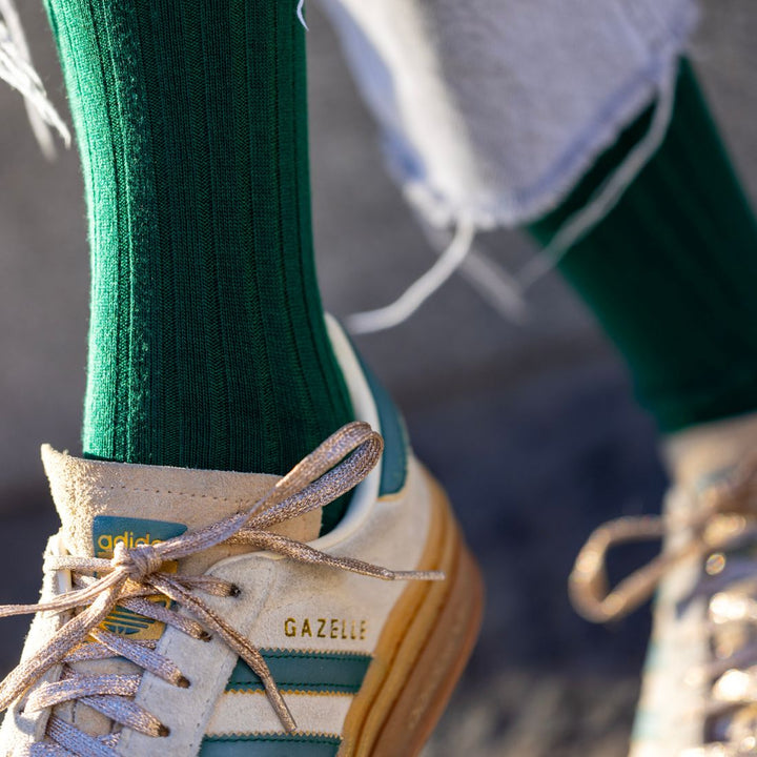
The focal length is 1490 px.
[request] Check whether the adidas tongue label @ 130,540 measures more than 5 centimeters from side to side. True or false?
[reply] false
[request] Estimate the teal side stripe @ 305,672's real width, not how big it looks in the image.
[reply] 1 centimeter
[request] What distance separates the teal side stripe @ 305,672 from the camera?
[reply] 44 centimeters
[request] distance camera the adidas tongue label @ 130,540
[reply] 42 centimeters
